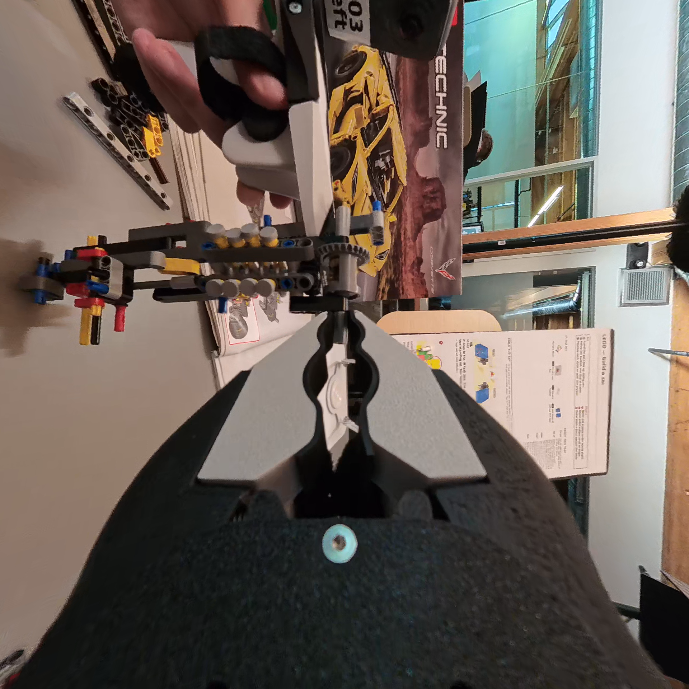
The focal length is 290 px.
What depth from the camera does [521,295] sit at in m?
3.581

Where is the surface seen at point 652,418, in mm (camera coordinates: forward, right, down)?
(3053, 3250, 786)

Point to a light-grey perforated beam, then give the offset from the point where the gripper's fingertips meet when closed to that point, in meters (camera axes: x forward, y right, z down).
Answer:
(115, 149), offset (0.068, -0.173, -0.133)

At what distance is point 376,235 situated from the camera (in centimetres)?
15.7

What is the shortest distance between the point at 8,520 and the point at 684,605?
93.2cm

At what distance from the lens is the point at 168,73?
15.7 centimetres

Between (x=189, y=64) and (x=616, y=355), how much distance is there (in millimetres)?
4291

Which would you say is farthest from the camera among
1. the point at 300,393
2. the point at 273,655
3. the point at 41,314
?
the point at 41,314

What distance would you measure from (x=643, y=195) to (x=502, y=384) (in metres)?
3.959

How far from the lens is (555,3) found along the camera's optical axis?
326.1cm

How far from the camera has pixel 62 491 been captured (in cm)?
19.3

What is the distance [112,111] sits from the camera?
22.0 centimetres

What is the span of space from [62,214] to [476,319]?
539 millimetres

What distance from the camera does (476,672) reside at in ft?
0.122

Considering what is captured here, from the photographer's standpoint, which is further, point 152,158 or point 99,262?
point 152,158

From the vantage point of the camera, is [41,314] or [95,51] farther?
[95,51]

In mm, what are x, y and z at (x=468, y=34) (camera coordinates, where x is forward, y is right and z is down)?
(3491, 1493, -3738)

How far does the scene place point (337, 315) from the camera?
0.144 metres
